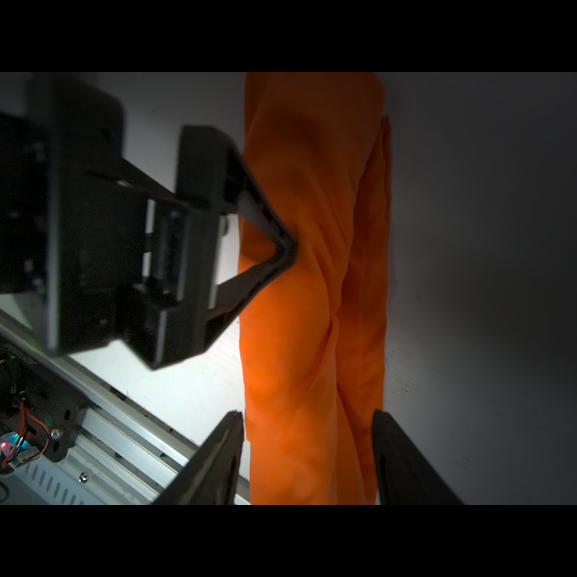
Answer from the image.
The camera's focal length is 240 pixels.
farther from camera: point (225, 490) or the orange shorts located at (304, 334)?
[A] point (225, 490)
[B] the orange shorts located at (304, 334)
B
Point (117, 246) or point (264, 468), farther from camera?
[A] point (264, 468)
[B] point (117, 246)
A
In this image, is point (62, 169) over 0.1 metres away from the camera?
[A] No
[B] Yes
A
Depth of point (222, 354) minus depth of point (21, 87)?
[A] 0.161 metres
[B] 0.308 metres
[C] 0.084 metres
A
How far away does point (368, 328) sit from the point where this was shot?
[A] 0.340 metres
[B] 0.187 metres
B
